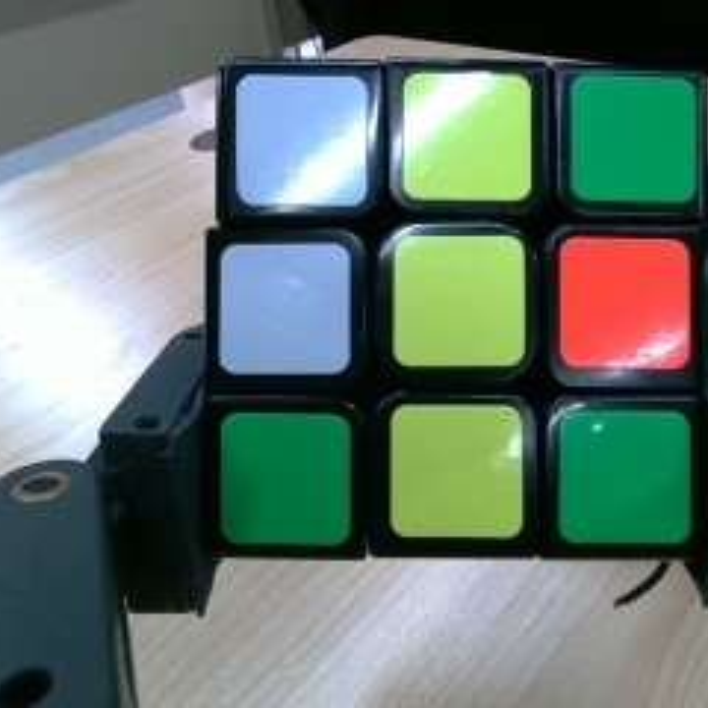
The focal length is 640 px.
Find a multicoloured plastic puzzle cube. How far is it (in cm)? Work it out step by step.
Pixel: (455, 237)
Edge pixels: (209, 306), (699, 312)
Apparent size = sqrt((699 - 209)^2 + (312 - 306)^2) = 490 px
Physical size ≈ 6.1 cm
Distance from the camera = focal length * physical size / apparent size = 640 * 6.1 / 490 = 8.0 cm
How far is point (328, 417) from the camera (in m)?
0.077
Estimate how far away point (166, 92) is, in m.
1.667
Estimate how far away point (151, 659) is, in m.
0.172
